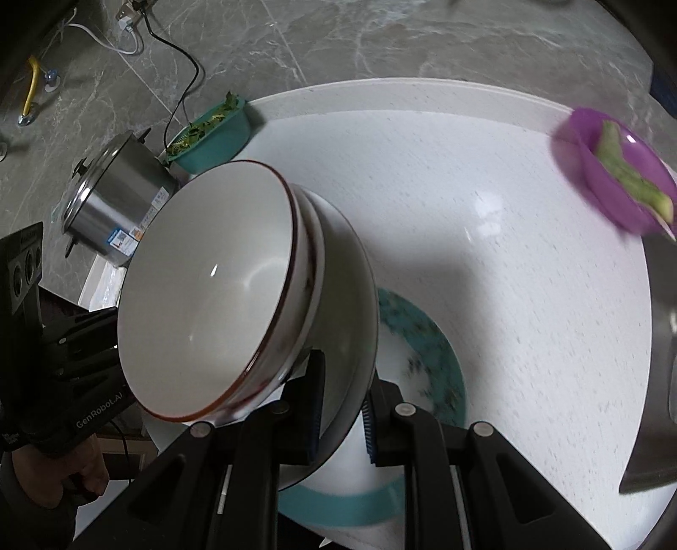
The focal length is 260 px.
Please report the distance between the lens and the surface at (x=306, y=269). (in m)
0.09 m.

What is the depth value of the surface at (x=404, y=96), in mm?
322 mm.

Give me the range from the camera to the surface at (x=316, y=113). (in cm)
41 cm.

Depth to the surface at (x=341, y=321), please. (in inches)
4 in.

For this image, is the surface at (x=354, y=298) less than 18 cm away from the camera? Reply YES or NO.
YES.

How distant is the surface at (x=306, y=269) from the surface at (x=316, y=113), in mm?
472 mm.

